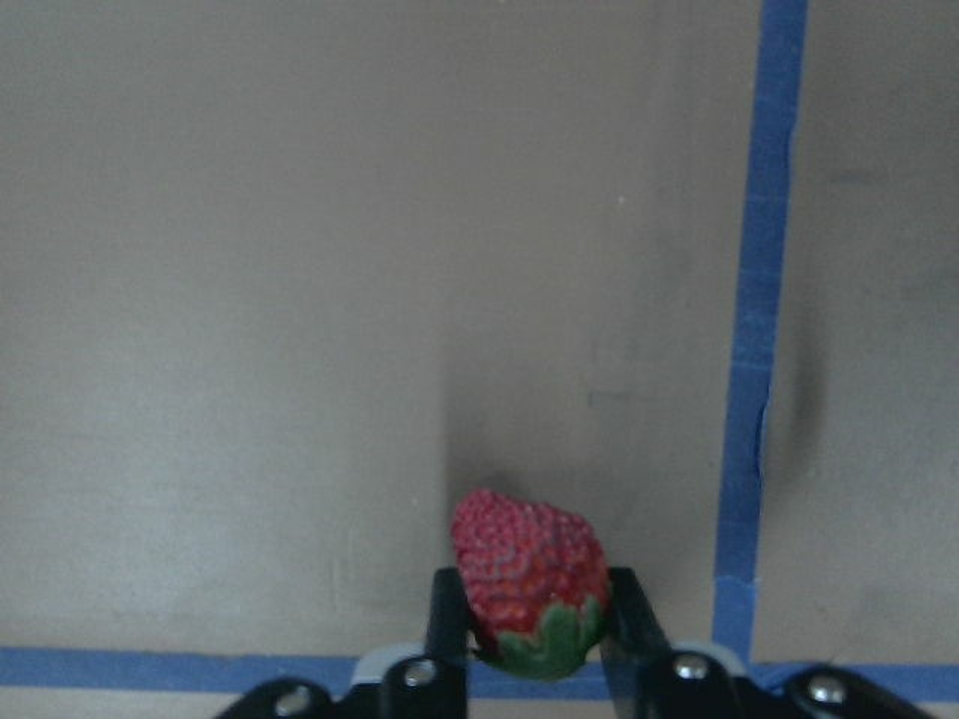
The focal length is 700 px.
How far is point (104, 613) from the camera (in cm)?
16.0
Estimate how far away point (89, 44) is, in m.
0.143
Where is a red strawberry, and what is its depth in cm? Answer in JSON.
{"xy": [531, 562], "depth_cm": 13.4}
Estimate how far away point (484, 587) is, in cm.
13.6
